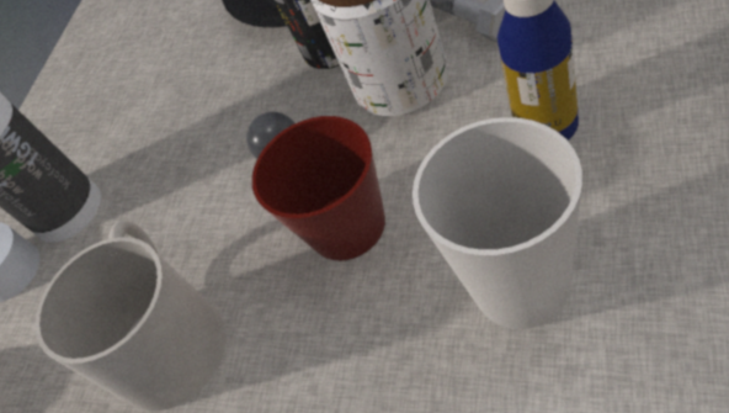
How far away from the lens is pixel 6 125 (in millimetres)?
522

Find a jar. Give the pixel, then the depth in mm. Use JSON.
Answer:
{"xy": [378, 19], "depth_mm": 479}

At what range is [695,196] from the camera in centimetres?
44.0

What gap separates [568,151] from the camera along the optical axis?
0.352m

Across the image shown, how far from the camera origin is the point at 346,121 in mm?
468

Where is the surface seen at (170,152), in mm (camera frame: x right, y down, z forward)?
(-171, -48, 621)

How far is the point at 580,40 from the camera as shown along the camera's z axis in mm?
548

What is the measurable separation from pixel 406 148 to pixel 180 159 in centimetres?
20.7

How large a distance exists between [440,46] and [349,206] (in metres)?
0.175

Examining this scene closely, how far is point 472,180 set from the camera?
40.7 centimetres

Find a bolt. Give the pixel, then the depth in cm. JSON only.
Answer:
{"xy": [468, 8], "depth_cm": 57.5}

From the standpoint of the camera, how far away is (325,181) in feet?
1.690

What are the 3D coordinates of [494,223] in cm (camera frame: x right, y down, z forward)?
(8.3, 1.1, 43.7)

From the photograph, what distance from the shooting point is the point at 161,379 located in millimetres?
442

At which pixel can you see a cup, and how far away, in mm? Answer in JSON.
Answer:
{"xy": [500, 208], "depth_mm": 429}
